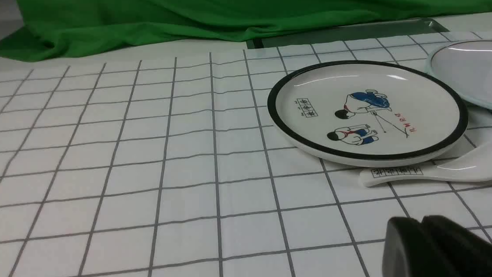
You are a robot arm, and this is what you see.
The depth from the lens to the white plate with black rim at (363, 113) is 403 mm.
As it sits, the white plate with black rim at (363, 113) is 23 mm tall.
